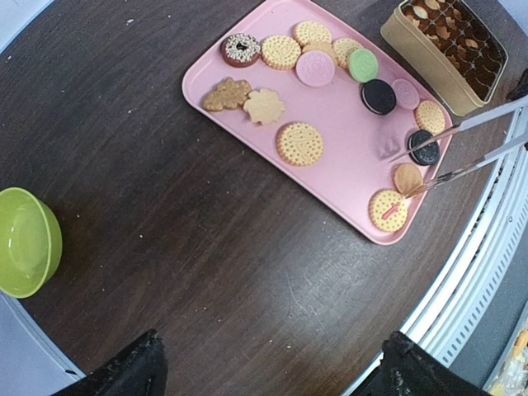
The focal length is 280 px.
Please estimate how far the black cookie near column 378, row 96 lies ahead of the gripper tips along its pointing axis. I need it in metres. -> 0.27 meters
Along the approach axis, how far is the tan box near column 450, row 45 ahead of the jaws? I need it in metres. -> 0.30 meters
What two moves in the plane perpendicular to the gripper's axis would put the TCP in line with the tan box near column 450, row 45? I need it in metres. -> right by 0.25 meters / up by 0.17 meters
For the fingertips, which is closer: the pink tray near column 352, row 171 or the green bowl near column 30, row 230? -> the pink tray
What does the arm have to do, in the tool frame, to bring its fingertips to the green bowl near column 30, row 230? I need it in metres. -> left by 0.29 meters / down by 0.04 meters / forward by 0.14 meters
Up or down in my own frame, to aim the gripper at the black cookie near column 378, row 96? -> up
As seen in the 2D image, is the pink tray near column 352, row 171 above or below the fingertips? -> above
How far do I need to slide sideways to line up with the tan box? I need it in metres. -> right by 0.25 meters
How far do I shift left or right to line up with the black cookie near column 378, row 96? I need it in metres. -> right by 0.13 meters
